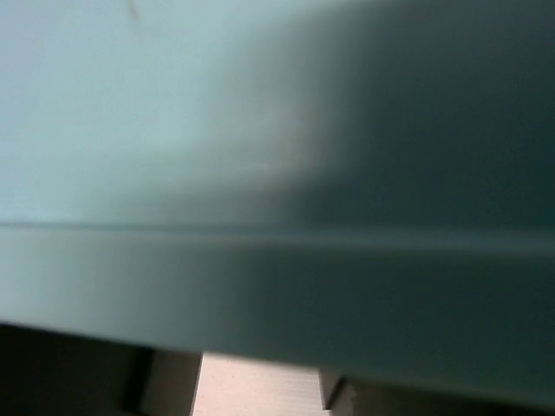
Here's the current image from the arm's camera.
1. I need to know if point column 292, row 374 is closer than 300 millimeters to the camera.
yes
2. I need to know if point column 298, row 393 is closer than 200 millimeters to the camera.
no
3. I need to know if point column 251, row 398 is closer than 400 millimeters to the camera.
yes
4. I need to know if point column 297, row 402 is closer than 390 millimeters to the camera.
yes
